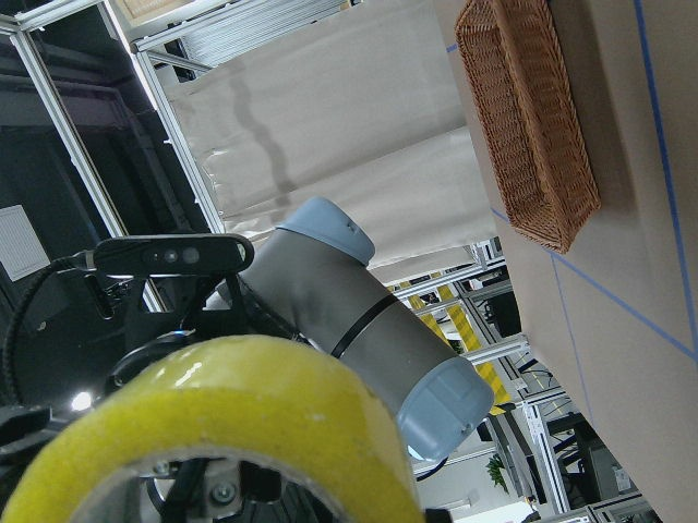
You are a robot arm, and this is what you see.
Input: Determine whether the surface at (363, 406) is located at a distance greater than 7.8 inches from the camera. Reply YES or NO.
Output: NO
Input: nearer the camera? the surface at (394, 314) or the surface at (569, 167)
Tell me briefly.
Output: The surface at (394, 314).
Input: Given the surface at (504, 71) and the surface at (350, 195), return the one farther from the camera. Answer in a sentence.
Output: The surface at (350, 195) is farther.
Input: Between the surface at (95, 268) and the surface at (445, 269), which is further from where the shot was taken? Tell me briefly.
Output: Looks like the surface at (445, 269).
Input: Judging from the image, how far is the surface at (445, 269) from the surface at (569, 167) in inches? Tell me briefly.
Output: 55.6 inches or so.
